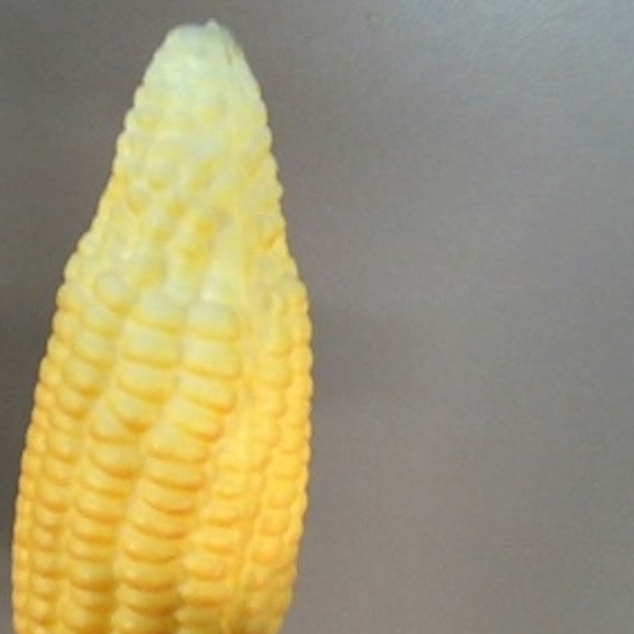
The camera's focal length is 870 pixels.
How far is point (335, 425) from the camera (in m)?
0.289
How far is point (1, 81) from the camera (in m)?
0.252
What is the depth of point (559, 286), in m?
0.259
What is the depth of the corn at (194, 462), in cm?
12.5
